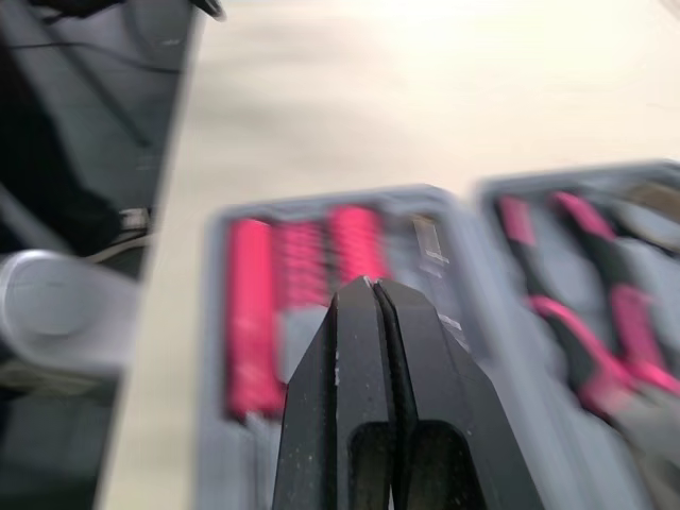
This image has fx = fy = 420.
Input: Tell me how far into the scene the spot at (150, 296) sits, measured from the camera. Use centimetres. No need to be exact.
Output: 21 cm
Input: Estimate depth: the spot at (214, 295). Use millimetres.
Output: 188 mm
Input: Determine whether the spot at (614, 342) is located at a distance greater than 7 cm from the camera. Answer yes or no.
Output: yes
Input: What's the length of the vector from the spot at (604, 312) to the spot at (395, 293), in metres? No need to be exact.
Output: 0.14 m
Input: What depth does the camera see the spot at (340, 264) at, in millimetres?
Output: 197 mm
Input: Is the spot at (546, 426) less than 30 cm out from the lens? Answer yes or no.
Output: yes
